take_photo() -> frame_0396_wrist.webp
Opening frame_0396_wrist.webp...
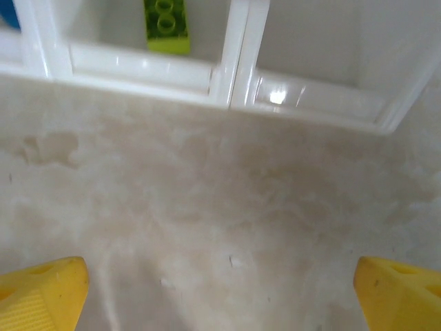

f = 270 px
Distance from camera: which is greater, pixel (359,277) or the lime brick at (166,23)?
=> The lime brick at (166,23).
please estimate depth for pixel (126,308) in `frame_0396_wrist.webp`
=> ~7.2 in.
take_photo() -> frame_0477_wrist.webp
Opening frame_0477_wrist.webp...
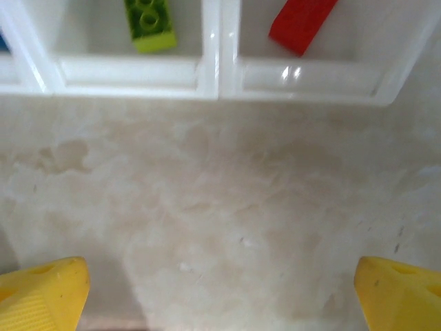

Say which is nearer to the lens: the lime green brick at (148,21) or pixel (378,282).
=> Pixel (378,282).
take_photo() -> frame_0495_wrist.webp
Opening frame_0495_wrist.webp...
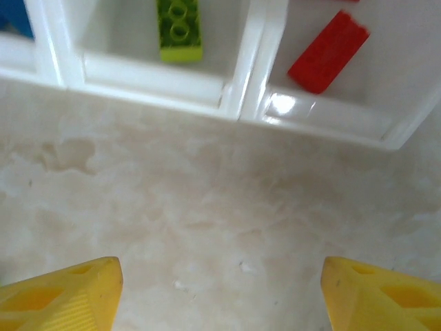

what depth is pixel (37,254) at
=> ~7.6 in.
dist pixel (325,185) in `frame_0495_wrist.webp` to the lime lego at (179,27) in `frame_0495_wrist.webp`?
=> ~6.6 in.
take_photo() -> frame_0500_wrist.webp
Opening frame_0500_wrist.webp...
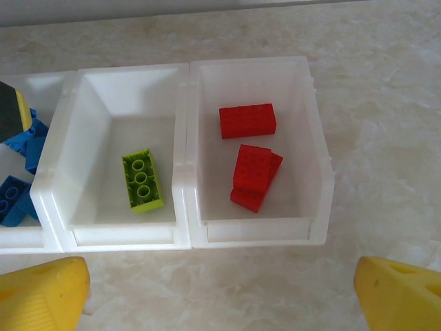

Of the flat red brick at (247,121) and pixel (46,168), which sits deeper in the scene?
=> The flat red brick at (247,121).
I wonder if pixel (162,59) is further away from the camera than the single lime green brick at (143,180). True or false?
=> True.
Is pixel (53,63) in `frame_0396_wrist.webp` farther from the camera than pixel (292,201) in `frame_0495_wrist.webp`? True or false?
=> False.
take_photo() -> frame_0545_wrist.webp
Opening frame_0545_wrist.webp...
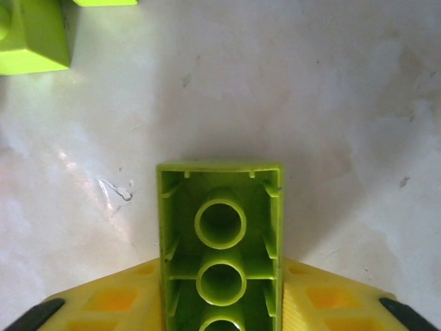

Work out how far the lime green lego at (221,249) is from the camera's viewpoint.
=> ~3.0 in.
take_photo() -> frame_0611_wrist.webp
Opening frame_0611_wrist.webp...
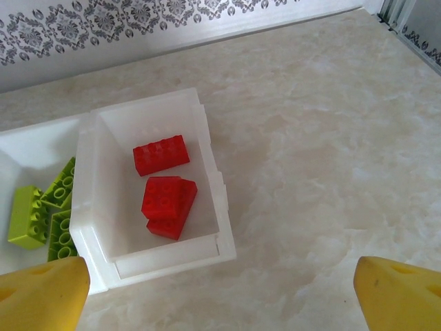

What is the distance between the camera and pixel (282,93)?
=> ~15.7 in.
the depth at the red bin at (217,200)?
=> ~9.0 in.
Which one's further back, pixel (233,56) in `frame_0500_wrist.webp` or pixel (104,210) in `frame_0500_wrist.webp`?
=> Pixel (233,56) in `frame_0500_wrist.webp`.
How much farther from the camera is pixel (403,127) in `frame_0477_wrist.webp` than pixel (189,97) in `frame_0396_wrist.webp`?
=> 1.2 in.
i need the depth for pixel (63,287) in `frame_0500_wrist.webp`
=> ~3.1 in.
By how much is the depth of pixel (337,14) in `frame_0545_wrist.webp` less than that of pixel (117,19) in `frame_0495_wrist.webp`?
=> 5.2 in.
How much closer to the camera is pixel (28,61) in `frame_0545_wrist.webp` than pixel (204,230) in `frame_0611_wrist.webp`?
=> 8.4 in.
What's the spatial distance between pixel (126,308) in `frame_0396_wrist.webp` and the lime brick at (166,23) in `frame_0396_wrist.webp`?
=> ~8.2 in.
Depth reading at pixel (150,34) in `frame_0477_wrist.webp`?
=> ~7.8 in.
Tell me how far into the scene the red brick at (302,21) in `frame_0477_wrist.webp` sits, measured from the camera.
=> ~7.6 in.
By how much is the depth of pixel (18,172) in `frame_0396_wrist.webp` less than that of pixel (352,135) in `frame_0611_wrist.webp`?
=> 5.8 in.
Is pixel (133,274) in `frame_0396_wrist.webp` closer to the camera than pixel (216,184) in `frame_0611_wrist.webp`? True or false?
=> True.
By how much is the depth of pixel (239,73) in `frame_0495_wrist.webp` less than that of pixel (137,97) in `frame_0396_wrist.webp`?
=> 1.9 in.
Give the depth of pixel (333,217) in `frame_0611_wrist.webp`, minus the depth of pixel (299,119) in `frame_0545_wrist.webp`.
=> 7.8 in.
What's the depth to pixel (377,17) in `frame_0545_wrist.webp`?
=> ~3.3 in.
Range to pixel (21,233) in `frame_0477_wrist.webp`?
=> ~8.3 in.
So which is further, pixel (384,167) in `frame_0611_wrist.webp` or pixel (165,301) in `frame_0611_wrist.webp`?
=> Pixel (384,167) in `frame_0611_wrist.webp`.
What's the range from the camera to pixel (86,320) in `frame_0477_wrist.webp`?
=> ~8.1 in.
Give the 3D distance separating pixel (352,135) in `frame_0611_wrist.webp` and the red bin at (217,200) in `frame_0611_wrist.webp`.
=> ~8.5 in.
